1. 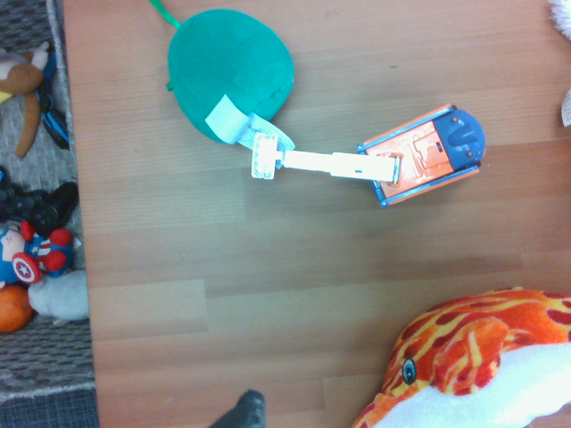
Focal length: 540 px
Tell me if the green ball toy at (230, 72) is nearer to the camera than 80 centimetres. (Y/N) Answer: Y
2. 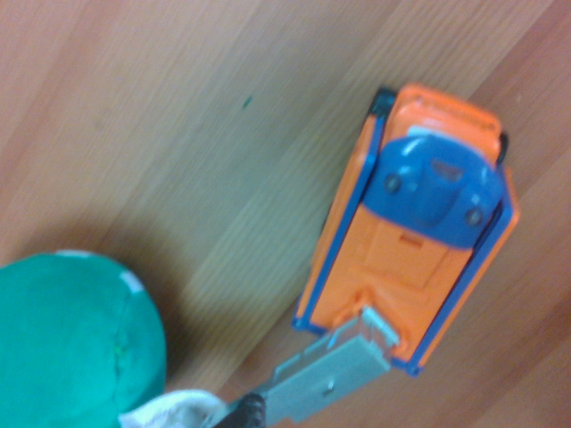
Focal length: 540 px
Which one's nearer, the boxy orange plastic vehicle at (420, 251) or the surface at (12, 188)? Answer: the boxy orange plastic vehicle at (420, 251)
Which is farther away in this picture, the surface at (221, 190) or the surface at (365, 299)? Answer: the surface at (221, 190)
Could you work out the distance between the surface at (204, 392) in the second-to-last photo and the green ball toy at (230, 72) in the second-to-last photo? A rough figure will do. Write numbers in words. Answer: twenty-five centimetres
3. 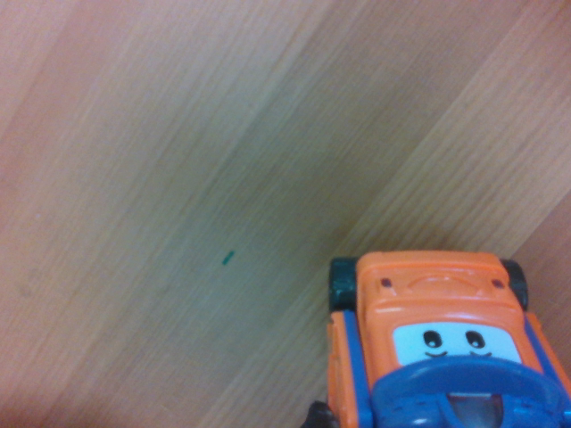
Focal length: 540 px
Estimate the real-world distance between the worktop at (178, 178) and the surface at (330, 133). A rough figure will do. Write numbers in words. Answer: four centimetres
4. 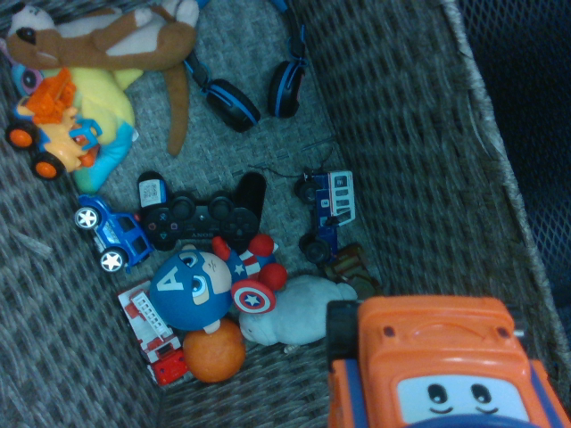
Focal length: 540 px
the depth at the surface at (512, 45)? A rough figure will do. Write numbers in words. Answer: forty-five centimetres
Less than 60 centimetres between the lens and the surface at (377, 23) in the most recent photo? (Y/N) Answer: Y
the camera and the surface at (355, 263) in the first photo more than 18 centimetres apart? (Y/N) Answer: Y
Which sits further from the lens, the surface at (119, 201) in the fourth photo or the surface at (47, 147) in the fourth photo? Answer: the surface at (119, 201) in the fourth photo
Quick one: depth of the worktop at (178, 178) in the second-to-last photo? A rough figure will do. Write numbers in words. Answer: fifteen centimetres
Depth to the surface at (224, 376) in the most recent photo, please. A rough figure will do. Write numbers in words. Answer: forty-four centimetres
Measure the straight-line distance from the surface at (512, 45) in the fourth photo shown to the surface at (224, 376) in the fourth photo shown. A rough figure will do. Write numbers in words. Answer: thirty-six centimetres
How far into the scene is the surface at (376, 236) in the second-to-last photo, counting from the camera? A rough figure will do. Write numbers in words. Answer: fifteen centimetres
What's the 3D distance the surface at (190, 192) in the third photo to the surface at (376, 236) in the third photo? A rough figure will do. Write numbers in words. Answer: five centimetres
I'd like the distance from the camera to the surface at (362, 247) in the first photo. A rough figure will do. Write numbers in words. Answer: forty-three centimetres
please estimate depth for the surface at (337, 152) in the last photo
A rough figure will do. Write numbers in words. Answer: forty-five centimetres
